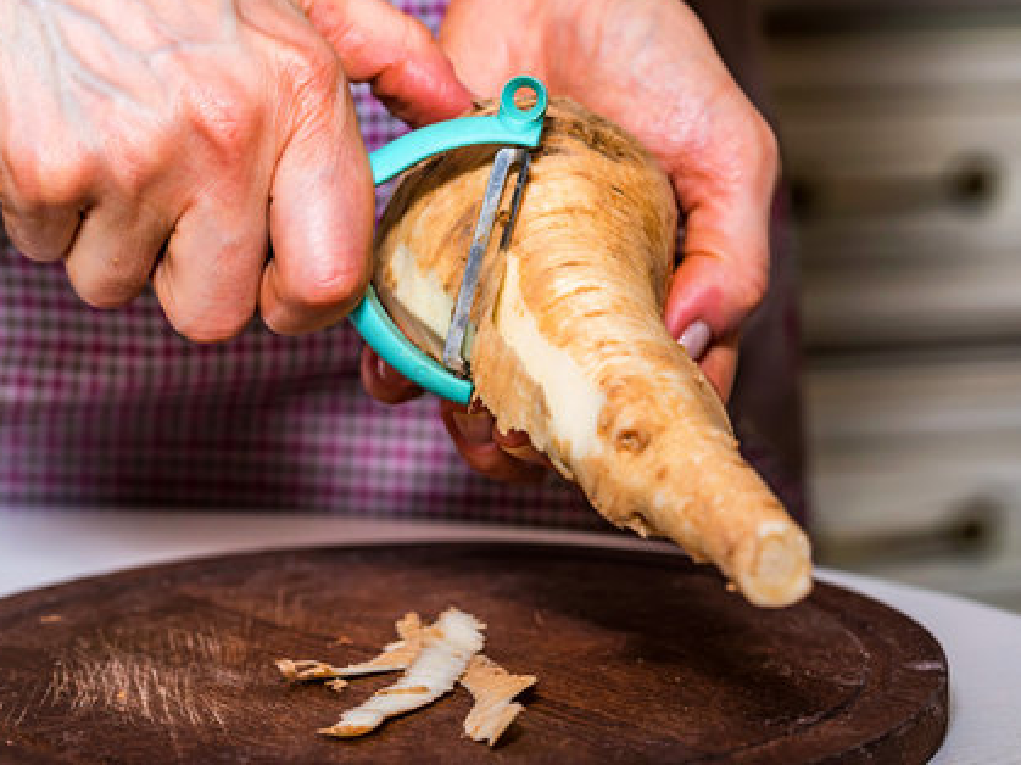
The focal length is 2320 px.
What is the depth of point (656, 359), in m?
0.46
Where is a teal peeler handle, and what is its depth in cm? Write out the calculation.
Position in the image: (405, 159)
Edge pixels: (393, 366), (512, 79)
Span in pixels = √((512 − 393)² + (366 − 79)²) = 311 px
Real span ≈ 6.6 cm
Distance = focal length × real span / span in pixels = 2320 × 6.6 / 311 = 49.2 cm
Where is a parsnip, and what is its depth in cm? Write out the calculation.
Position in the image: (590, 344)
Edge pixels: (454, 154), (780, 602)
Span in pixels = √((780 − 454)² + (602 − 154)²) = 554 px
Real span ≈ 11.3 cm
Distance = focal length × real span / span in pixels = 2320 × 11.3 / 554 = 47.3 cm
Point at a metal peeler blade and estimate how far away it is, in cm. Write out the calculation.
Position in the image: (481, 247)
Edge pixels: (449, 369), (515, 147)
Span in pixels = √((515 − 449)² + (369 − 147)²) = 232 px
Real span ≈ 4.9 cm
Distance = focal length × real span / span in pixels = 2320 × 4.9 / 232 = 49.0 cm
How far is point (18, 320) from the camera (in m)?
0.68
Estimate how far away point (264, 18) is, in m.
0.49
